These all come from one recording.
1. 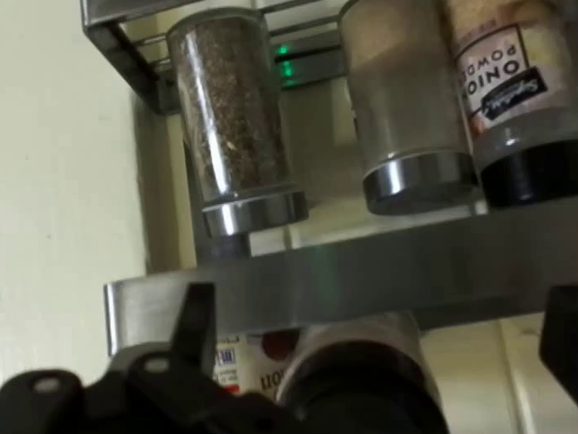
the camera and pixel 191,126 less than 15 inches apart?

yes

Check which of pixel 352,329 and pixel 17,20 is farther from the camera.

pixel 17,20

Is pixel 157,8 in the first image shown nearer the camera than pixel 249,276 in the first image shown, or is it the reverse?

pixel 249,276 in the first image shown

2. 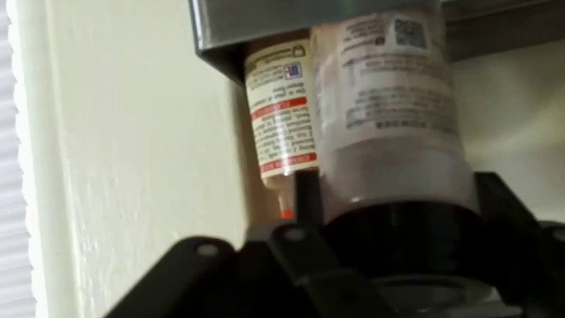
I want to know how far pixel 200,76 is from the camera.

9.7 inches

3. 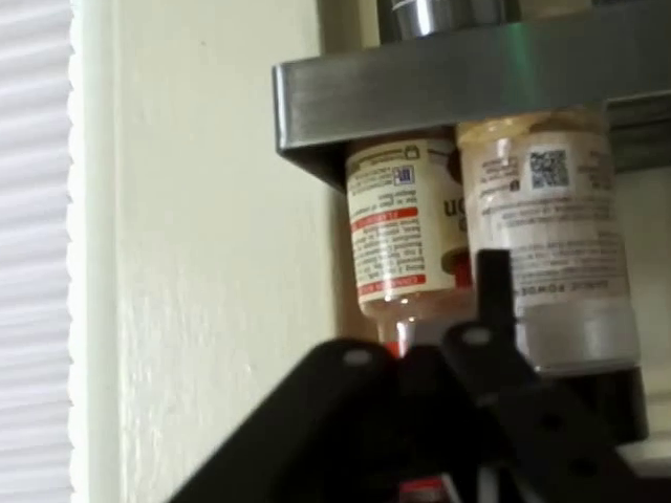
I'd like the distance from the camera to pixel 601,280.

7.8 inches

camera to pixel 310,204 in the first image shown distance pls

11.2 inches

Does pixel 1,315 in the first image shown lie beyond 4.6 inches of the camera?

yes

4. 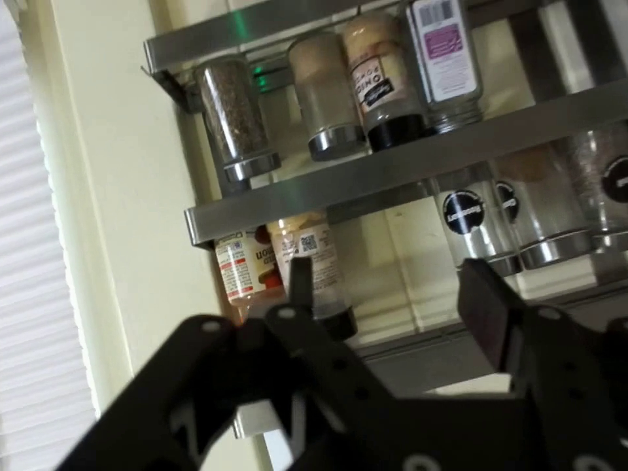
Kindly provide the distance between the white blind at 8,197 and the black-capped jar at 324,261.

15.3 inches

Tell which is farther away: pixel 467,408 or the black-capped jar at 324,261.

the black-capped jar at 324,261

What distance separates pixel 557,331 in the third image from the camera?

7.7 inches

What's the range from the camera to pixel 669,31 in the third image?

7.1 inches

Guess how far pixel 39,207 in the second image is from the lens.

14.9 inches

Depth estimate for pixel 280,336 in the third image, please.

10.8 inches

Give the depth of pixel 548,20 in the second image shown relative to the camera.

9.2 inches

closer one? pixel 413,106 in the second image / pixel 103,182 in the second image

pixel 413,106 in the second image

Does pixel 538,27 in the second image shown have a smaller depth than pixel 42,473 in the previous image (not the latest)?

yes

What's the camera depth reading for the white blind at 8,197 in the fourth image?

20.0 inches

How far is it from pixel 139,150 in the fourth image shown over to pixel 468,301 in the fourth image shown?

12.3 inches

